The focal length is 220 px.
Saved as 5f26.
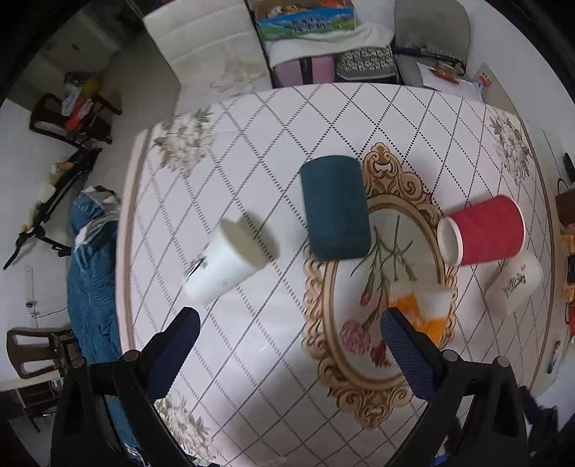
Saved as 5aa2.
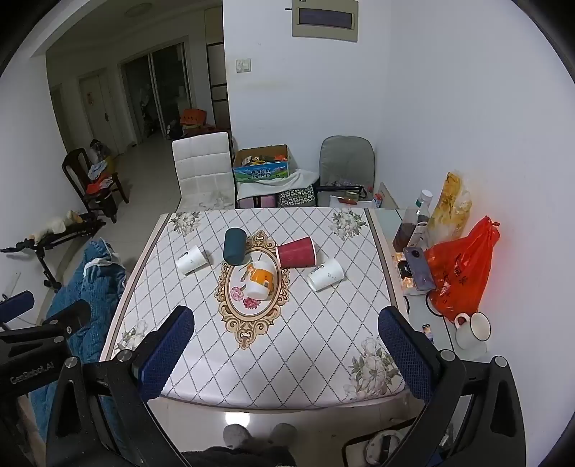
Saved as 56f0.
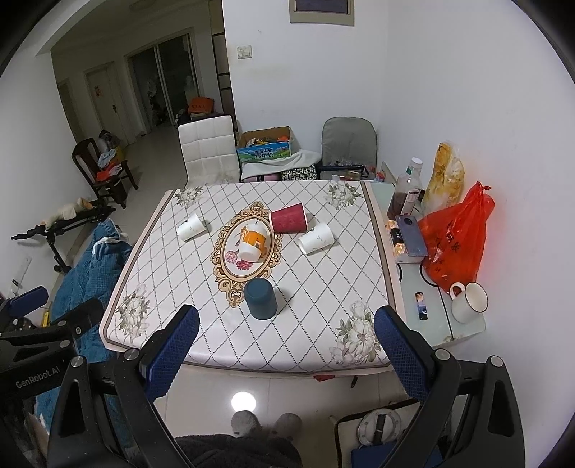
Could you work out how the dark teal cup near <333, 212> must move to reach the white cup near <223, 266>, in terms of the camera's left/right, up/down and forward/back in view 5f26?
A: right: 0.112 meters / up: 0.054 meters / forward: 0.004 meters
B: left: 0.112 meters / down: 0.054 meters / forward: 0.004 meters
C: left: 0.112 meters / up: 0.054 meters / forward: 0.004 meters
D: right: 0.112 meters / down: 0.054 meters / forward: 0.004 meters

B

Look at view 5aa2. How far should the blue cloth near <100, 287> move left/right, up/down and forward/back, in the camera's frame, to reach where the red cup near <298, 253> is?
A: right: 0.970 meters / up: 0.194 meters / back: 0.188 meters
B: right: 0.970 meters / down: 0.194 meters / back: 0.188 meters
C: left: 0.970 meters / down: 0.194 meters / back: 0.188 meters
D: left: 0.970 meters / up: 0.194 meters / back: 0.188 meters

A

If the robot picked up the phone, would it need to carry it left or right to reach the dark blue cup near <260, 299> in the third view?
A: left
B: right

A

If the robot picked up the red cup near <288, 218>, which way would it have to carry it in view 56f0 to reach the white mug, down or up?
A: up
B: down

B

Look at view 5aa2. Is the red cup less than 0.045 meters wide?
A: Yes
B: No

B

